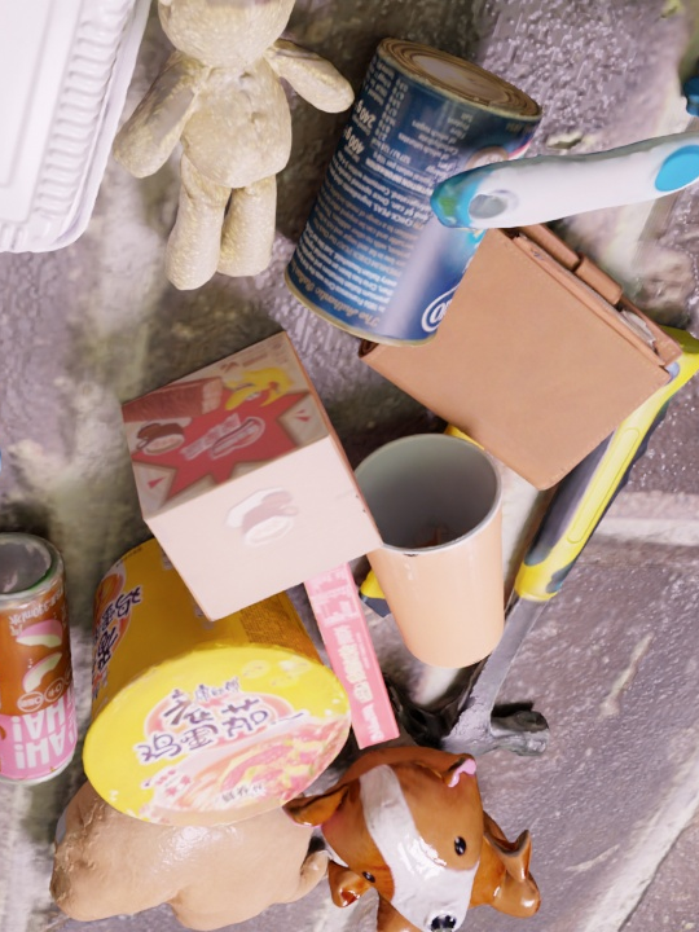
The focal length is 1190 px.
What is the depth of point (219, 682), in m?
0.589
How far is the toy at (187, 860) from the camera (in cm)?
78.1
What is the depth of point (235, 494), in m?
0.538
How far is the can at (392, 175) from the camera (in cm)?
51.2
